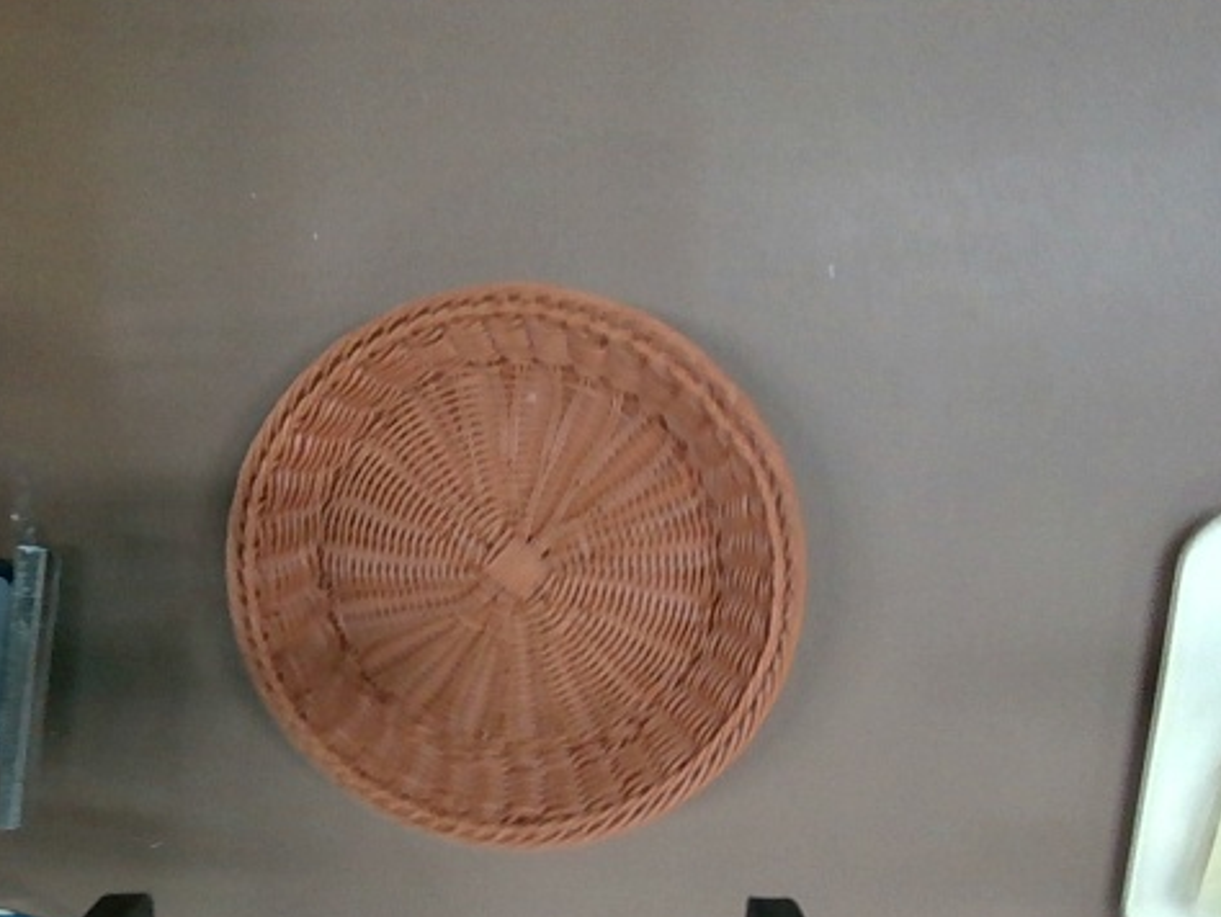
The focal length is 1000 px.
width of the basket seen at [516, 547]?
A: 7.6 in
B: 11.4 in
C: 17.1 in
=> B
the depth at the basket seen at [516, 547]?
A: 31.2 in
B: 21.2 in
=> B
